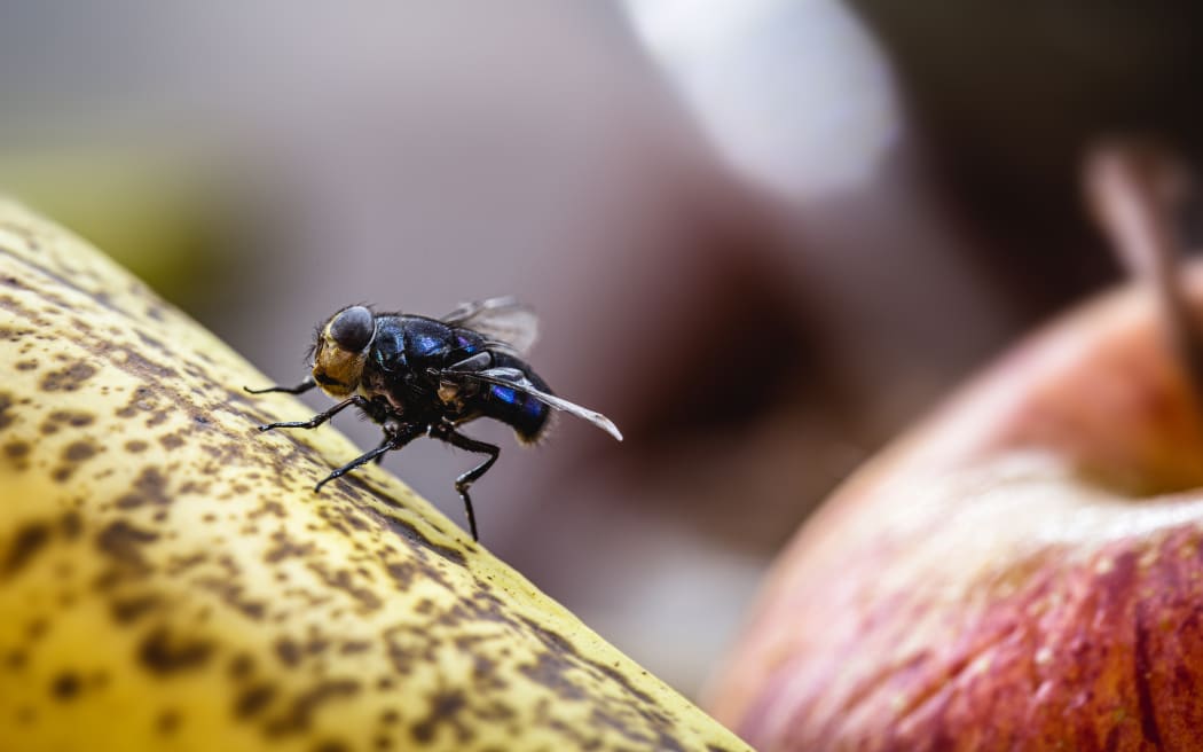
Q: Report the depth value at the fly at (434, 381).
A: Around 0.061 m.
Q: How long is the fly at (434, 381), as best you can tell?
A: Around 0.014 m.
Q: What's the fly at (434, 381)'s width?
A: Around 0.009 m.
